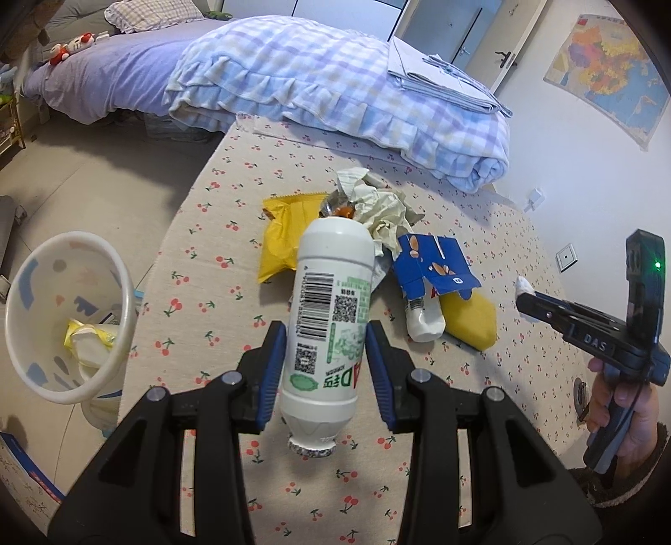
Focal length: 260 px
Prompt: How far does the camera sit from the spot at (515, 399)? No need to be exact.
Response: Depth: 24 centimeters.

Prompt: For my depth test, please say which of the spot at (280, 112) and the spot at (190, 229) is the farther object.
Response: The spot at (280, 112) is deeper.

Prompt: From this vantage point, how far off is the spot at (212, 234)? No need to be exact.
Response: Around 25 centimeters.

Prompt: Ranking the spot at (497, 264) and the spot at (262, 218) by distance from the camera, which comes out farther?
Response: The farther one is the spot at (497, 264).

